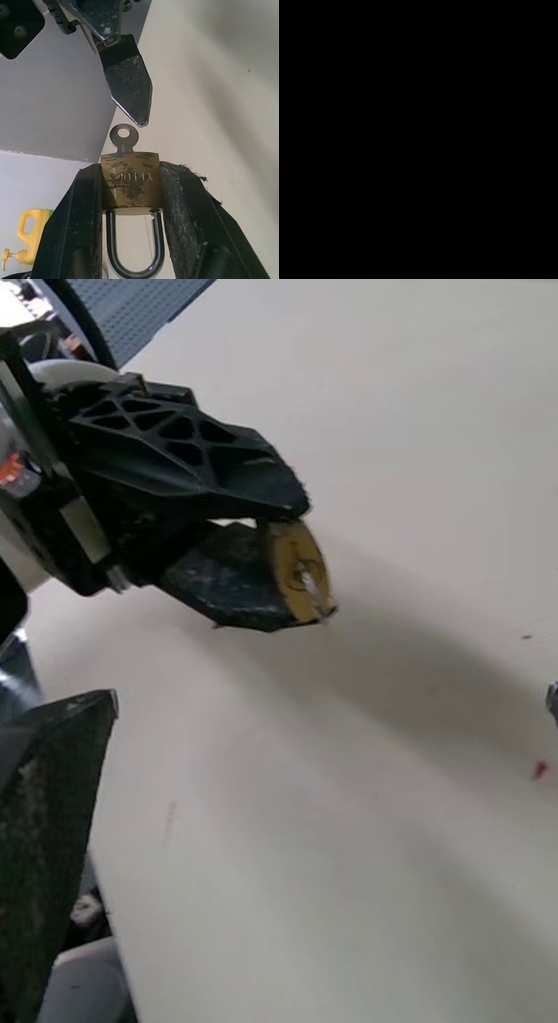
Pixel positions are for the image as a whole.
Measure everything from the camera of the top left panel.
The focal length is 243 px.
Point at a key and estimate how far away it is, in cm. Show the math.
Position in the image: (124, 139)
Edges: (111, 139), (138, 136)
Apparent size = √((138 - 111)² + (139 - 136)²) = 27 px
True size ≈ 1.3 cm
Depth = focal length · true size / apparent size = 243 · 1.3 / 27 = 11.7 cm
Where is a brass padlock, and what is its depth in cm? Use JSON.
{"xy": [130, 179], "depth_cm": 9.1}
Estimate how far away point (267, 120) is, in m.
0.178
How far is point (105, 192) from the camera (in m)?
0.091
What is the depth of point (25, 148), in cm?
82.8
